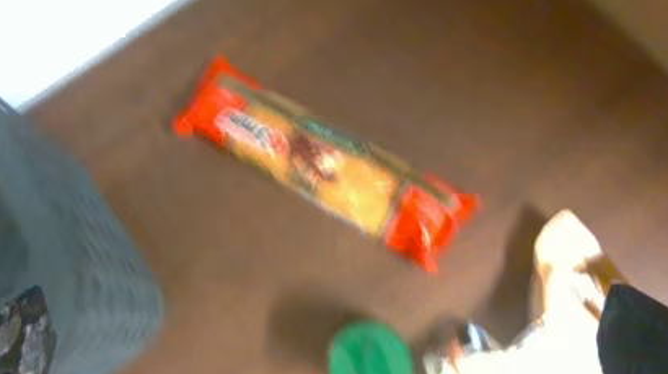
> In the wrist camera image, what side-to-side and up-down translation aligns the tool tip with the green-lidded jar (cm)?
2.9 centimetres to the right; 26.5 centimetres down
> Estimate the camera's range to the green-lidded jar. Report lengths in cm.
Around 41.3 centimetres
